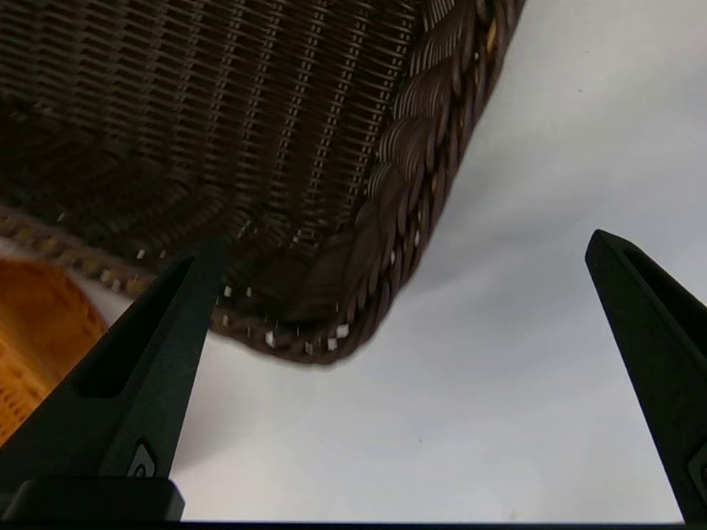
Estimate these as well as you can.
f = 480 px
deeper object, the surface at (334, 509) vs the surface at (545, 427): the surface at (334, 509)
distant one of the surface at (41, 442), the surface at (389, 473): the surface at (389, 473)
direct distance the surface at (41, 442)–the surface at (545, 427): 31.0 centimetres
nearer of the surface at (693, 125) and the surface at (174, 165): the surface at (693, 125)
